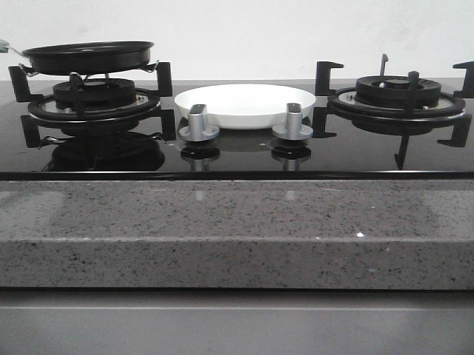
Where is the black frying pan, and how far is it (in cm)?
(104, 58), 43.2 cm
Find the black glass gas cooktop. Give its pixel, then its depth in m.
(199, 151), 0.360 m
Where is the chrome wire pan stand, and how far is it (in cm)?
(29, 70), 50.3 cm
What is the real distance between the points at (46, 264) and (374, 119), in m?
0.391
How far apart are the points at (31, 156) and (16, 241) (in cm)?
72.1
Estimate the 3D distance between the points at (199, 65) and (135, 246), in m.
0.613
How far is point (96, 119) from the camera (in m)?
0.454
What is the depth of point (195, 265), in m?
0.240
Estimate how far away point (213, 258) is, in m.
0.239
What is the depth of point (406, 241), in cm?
23.3
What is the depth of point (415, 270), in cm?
23.9
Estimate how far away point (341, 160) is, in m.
0.845
